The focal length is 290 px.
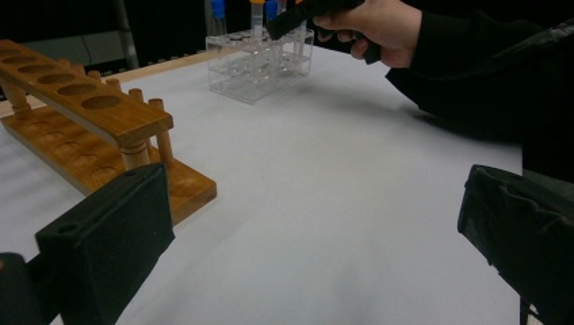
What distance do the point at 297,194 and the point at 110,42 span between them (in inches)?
70.82

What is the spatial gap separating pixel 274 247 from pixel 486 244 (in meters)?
0.15

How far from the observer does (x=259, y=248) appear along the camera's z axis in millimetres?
204

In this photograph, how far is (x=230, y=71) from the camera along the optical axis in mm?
429

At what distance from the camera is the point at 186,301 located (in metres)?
0.17

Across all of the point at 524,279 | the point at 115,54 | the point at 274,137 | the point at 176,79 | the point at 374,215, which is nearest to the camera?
the point at 524,279

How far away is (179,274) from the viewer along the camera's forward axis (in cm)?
18.4

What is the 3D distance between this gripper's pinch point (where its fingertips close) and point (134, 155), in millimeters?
117

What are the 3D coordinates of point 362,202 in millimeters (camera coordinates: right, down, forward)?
(64, 33, 250)

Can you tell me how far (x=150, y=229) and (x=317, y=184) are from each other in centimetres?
20.0

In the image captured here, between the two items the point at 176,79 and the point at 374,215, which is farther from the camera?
the point at 176,79

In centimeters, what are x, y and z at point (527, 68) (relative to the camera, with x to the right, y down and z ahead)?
(24.7, -9.8, 30.0)

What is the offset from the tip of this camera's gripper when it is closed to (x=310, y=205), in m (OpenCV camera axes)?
(0.010, 0.027, 0.130)

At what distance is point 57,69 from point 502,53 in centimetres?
40.9

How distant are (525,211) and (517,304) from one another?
0.541ft

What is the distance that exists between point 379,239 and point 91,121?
0.20 metres

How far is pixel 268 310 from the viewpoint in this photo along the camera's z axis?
6.64 inches

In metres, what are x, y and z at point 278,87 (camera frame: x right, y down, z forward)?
(-0.014, -0.117, 0.453)

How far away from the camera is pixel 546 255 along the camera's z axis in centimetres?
6.2

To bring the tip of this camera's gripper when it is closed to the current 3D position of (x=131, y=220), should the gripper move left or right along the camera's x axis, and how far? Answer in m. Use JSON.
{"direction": "left", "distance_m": 0.046}

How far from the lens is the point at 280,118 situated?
0.37 meters

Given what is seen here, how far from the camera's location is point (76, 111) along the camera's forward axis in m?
0.17

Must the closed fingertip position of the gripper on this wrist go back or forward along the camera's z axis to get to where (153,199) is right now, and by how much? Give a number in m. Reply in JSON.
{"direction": "back", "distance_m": 0.036}

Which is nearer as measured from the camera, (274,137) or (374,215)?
(374,215)

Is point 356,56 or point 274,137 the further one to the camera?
point 356,56

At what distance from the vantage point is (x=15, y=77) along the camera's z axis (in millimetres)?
207

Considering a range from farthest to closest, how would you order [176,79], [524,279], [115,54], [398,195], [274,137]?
[115,54]
[176,79]
[274,137]
[398,195]
[524,279]
